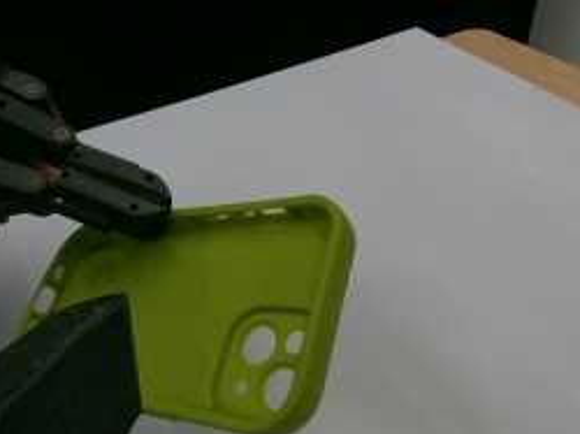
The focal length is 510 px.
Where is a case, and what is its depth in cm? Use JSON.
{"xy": [214, 312], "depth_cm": 17.2}
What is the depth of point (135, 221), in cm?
19.1
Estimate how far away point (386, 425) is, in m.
0.25
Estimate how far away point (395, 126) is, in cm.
45.0
